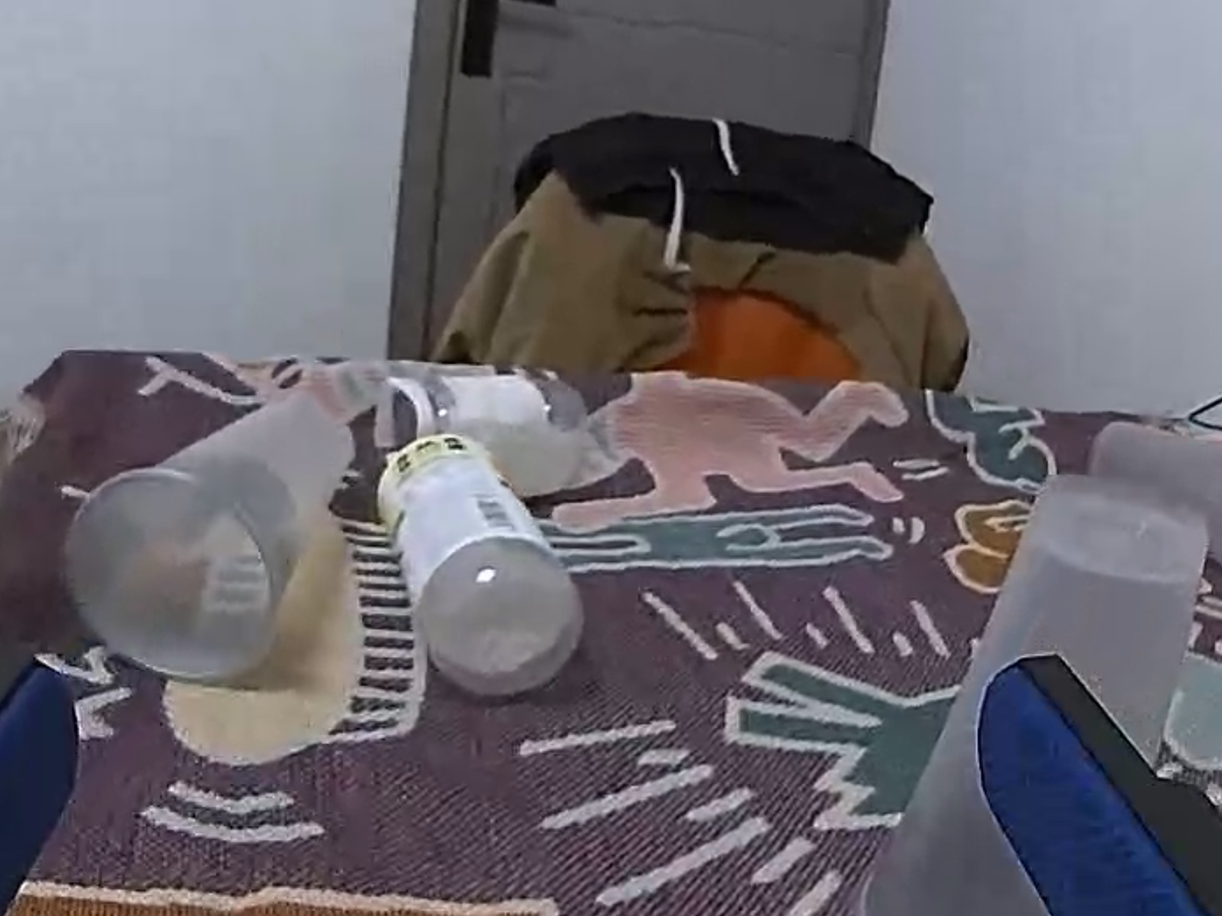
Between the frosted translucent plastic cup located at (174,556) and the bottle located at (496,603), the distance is 123 mm.
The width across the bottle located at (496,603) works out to 57 mm.
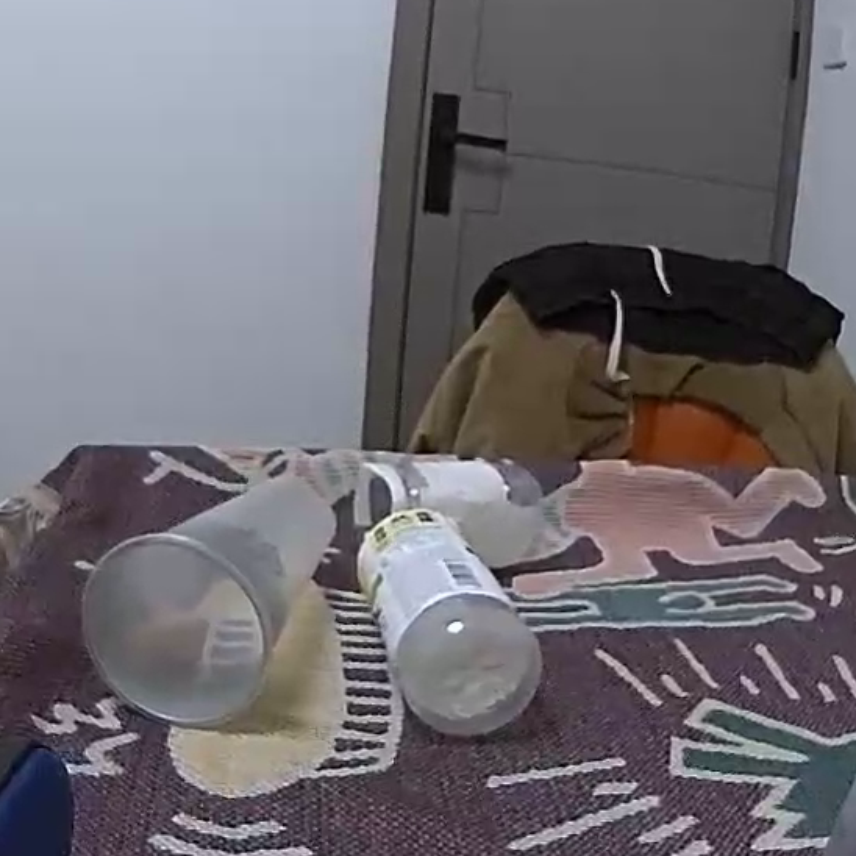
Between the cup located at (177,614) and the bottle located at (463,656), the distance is 123 mm.
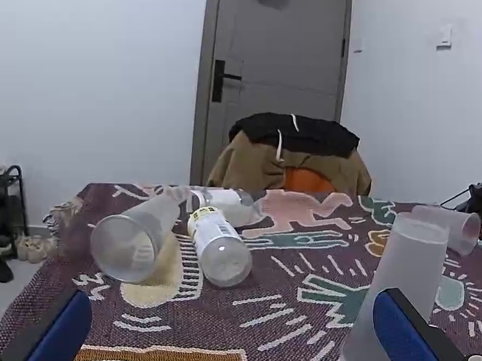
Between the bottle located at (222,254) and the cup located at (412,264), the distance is 224 mm.
